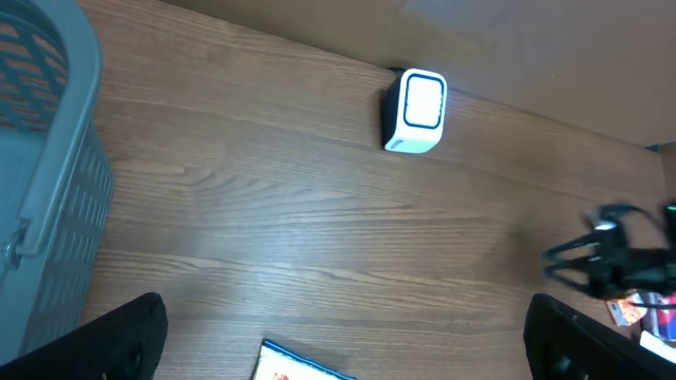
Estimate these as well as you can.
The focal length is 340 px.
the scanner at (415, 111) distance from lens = 55.6 cm
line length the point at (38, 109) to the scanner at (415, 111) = 48.4 cm
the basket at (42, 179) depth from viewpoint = 19.8 cm
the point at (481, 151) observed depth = 69.3 cm
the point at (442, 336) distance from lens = 57.6 cm
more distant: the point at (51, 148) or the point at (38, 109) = the point at (38, 109)
